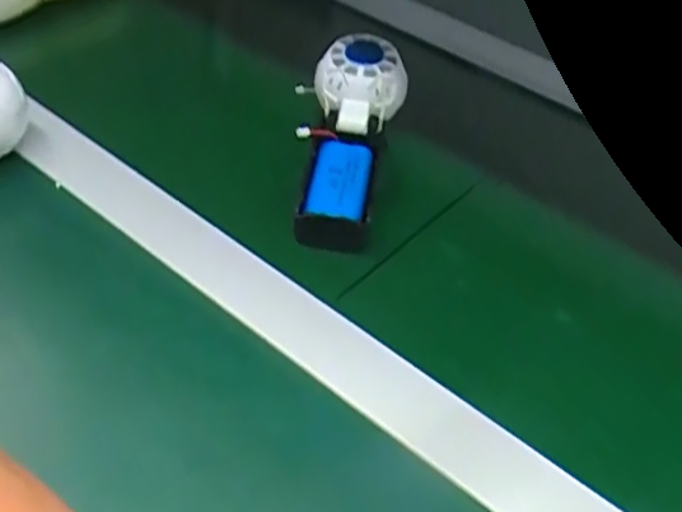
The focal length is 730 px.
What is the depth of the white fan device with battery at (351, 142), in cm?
48.9
